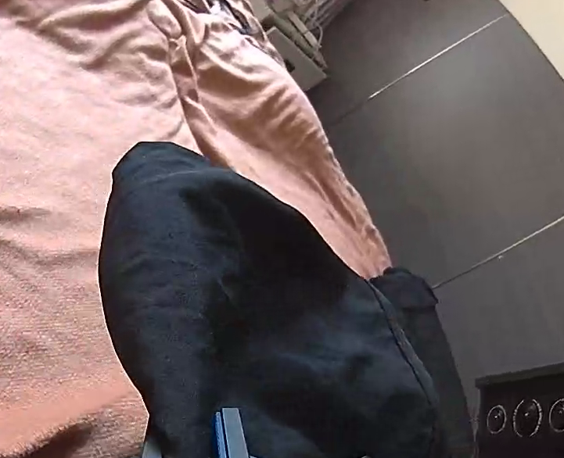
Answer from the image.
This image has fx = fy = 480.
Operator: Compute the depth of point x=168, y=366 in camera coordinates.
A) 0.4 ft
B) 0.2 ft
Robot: A)
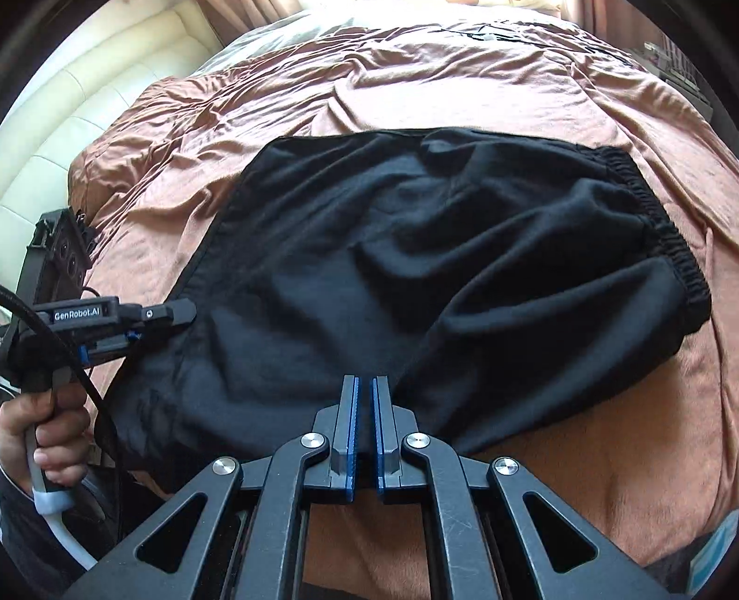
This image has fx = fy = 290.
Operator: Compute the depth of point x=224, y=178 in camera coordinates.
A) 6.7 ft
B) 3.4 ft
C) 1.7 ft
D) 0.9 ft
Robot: D)
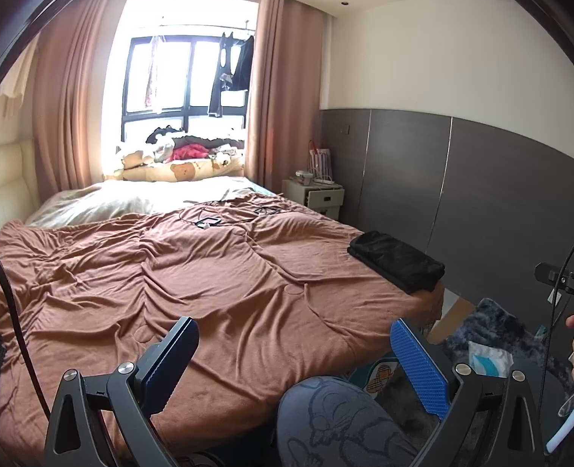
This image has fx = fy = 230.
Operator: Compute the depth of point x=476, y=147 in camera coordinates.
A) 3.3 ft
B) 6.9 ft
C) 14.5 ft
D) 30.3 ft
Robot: A)
